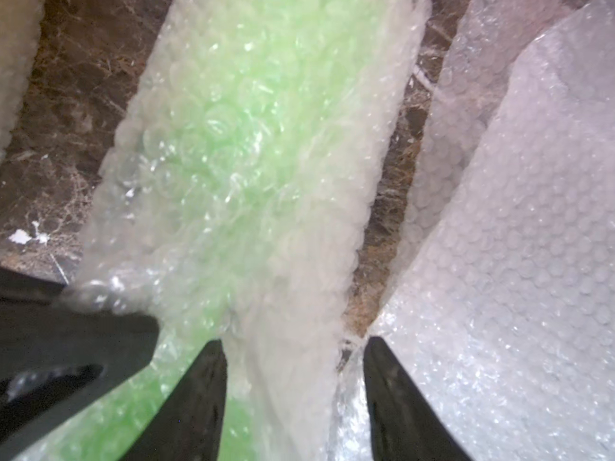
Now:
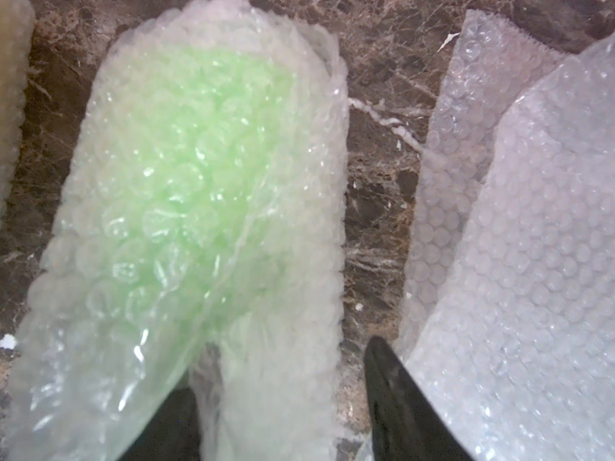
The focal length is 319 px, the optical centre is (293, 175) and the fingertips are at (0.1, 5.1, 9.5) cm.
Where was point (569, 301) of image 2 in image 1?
[554, 236]
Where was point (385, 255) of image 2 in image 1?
[389, 185]
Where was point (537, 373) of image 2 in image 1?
[518, 296]
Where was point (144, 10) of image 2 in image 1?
out of view
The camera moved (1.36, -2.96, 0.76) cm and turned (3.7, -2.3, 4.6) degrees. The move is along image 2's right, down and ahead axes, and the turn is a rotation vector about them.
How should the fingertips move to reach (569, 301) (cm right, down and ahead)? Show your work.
Same point in image 1: (554, 236)
Lens distortion: small
Without the rotation = (554, 236) rotated by (-3.7, 2.3, -4.6) degrees = (585, 237)
Disparity in y = 237 - 301 = -64 px
Pixels from centre = 237 - 175 = 62 px
Depth = (focal length * move down - pixels from centre * move ahead) / disparity = (319 * (-2.96) - 62 * 0.76) / (-64) = (-944.24 - 47.12) / (-64) = -991.36 / (-64) = 15.5 cm
Right of the camera ~ 13.5 cm
Down from the camera ~ 5.7 cm
Offset = (right, down, depth) - fingertips = (13.5, 5.7, 15.5) - (0.1, 5.1, 9.5) = (13.4, 0.6, 6.0) cm
Would the fingertips close on that exact spot? no
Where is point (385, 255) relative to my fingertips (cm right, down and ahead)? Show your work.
Same point in image 1: (389, 185)
Lens distortion: small
Without the rotation = (389, 185) rotated by (-3.7, 2.3, -4.6) degrees = (405, 198)
Disparity in y = 198 - 255 = -57 px
Pixels from centre = 198 - 175 = 23 px
Depth = (focal length * move down - pixels from centre * move ahead) / disparity = (319 * (-2.96) - 23 * 0.76) / (-57) = (-944.24 - 17.48) / (-57) = -961.72 / (-57) = 16.9 cm
Right of the camera ~ 4.9 cm
Down from the camera ~ 4.0 cm
Offset = (right, down, depth) - fingertips = (4.9, 4.0, 16.9) - (0.1, 5.1, 9.5) = (4.8, -1.1, 7.4) cm
Would the fingertips close on that exact spot? no
